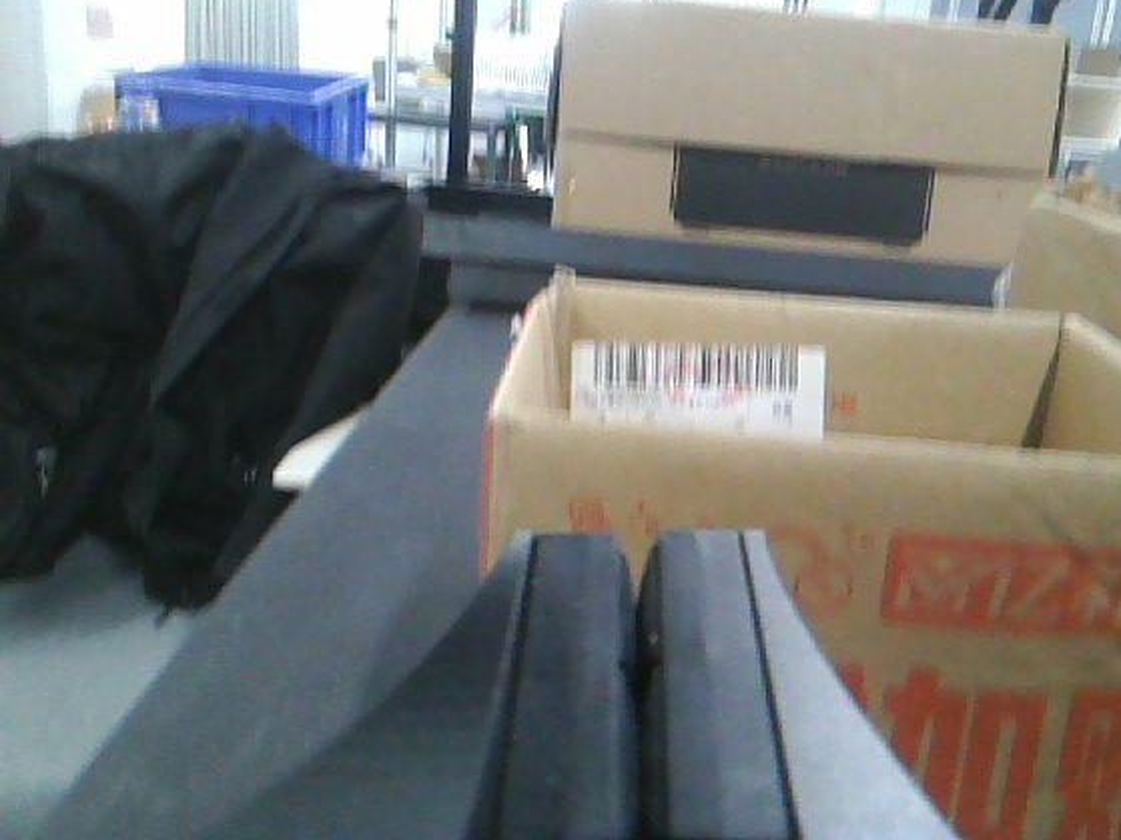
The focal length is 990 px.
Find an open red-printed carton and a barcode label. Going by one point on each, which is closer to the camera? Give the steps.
Open red-printed carton: at (1043, 640), depth ≈ 24.4 cm
Barcode label: at (696, 389), depth ≈ 38.6 cm
Depths: 24.4 < 38.6
Closer: open red-printed carton
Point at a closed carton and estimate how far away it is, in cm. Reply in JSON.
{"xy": [803, 119], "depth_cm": 95.6}
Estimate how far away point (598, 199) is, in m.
0.970
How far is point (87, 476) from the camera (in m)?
1.049
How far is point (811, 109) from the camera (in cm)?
95.4
